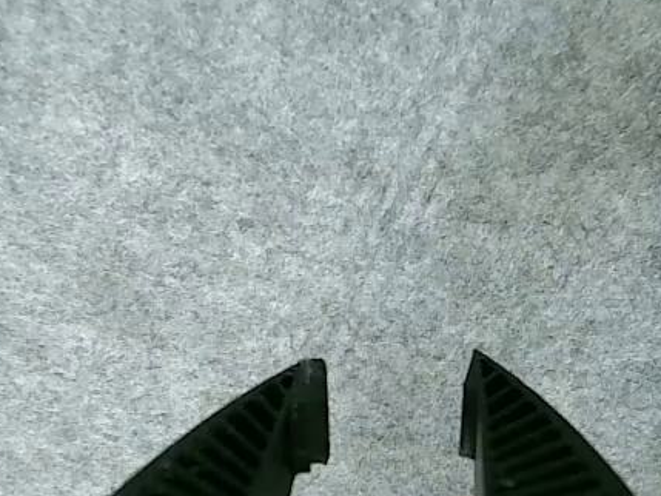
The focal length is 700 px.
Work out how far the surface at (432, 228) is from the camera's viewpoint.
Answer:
19.1 cm
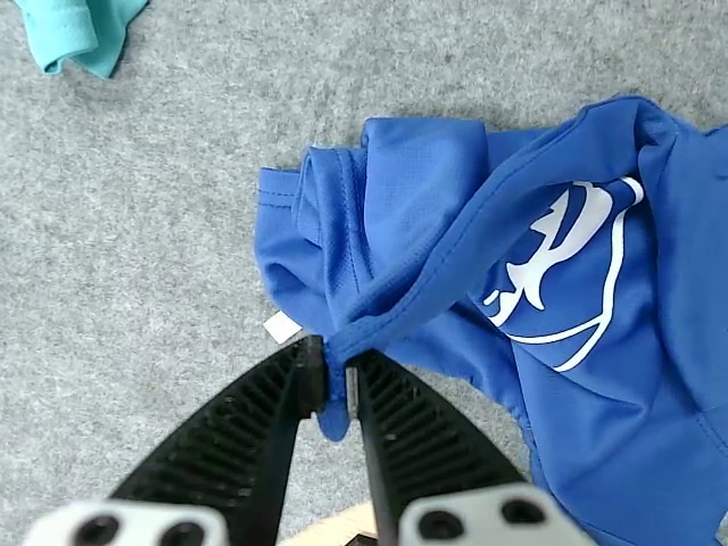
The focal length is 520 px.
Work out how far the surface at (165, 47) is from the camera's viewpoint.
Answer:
24.6 cm
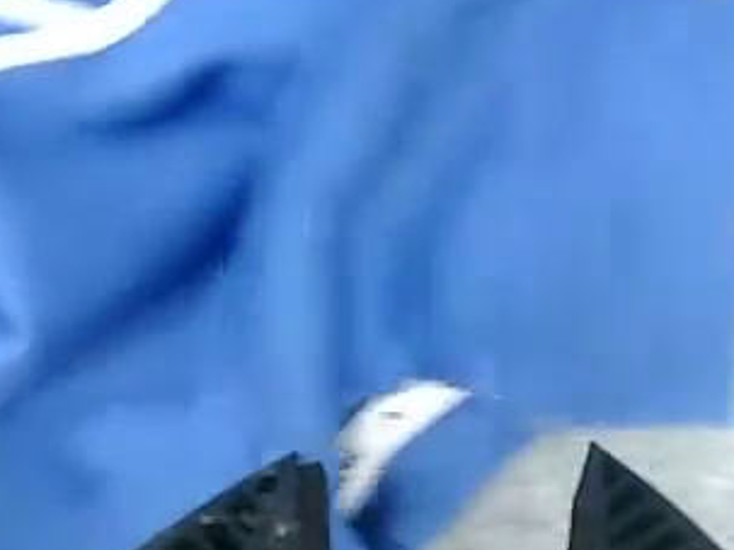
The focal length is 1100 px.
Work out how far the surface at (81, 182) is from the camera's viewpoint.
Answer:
19.0 cm
